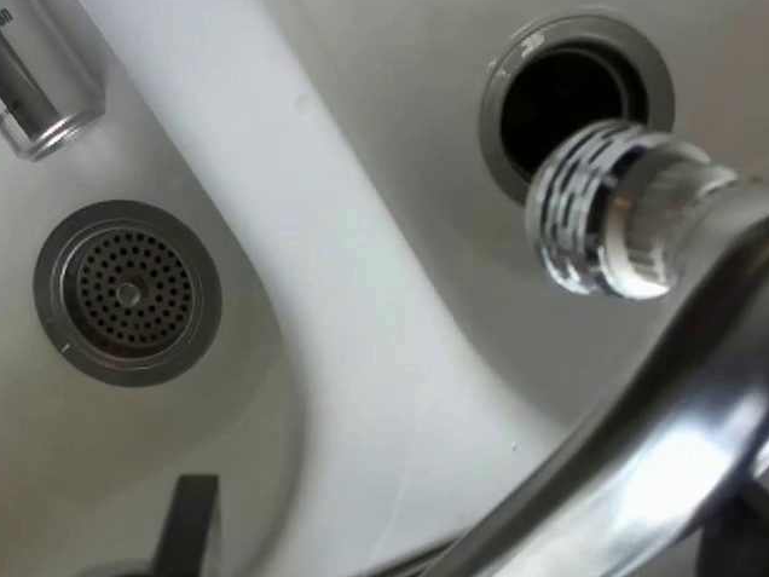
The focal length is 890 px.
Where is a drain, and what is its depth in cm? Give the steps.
Position in the image: (556, 99)
Edge pixels: (479, 135), (656, 49)
Size in pixels = √((656 − 479)² + (135 − 49)²) = 197 px
Real size ≈ 11.2 cm
Distance = focal length × real size / size in pixels = 890 × 11.2 / 197 = 50.6 cm
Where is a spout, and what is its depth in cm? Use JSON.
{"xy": [630, 485], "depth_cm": 15.9}
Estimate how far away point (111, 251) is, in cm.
53.3
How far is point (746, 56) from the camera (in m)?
0.52
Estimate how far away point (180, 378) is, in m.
0.56
